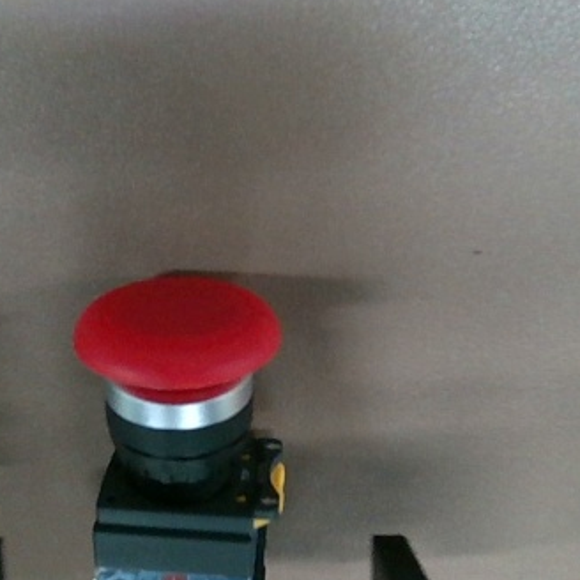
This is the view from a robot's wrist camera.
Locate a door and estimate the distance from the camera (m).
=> The camera can't see the door from here.
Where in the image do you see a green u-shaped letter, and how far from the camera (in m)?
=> I don't see the green u-shaped letter anywhere in the frame.
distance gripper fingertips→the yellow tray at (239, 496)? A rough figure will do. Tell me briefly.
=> I don't see the yellow tray anywhere in the frame.
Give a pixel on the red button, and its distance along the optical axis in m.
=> (177, 427), 0.13 metres
